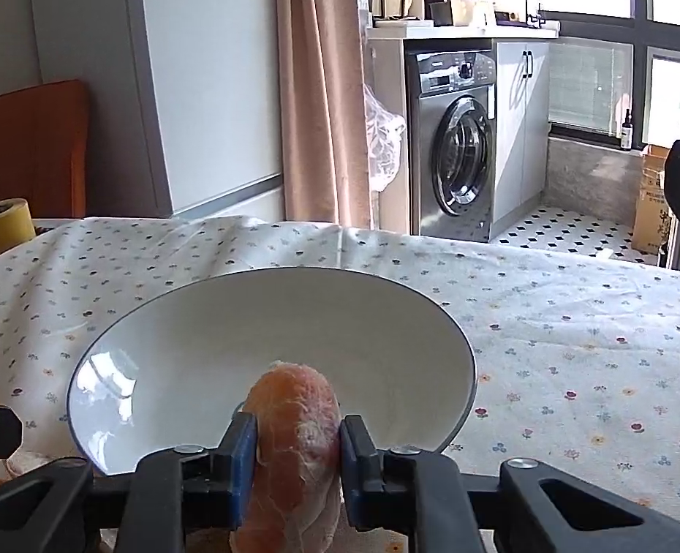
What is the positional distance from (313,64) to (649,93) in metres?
1.951

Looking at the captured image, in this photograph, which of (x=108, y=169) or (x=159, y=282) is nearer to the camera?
(x=159, y=282)

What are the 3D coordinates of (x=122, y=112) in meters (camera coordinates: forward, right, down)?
(1.033, -0.446, -0.345)

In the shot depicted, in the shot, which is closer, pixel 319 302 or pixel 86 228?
pixel 319 302

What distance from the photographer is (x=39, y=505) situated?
0.069 metres

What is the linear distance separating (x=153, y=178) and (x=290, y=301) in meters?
0.809

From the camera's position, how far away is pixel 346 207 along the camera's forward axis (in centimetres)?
138.7

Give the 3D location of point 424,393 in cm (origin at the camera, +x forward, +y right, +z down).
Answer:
(26.8, 4.3, 5.8)

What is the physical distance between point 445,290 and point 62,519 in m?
0.365

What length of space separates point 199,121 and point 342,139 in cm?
39.1

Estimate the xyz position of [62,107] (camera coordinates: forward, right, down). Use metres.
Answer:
(1.047, -0.602, -0.379)

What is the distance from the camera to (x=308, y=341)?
33.2 cm

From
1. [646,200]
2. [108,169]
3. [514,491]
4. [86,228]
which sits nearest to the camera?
[514,491]

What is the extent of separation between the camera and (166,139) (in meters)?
1.014

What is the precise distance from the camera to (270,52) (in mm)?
1164

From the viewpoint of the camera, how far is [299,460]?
117mm

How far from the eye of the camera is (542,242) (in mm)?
2303

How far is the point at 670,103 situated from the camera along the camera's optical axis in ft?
7.326

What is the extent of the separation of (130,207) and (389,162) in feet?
2.524

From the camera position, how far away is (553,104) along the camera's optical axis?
8.546 feet

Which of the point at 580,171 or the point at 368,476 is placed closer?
the point at 368,476

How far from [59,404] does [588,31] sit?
279.1 centimetres

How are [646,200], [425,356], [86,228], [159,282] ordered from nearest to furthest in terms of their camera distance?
[425,356] → [159,282] → [86,228] → [646,200]
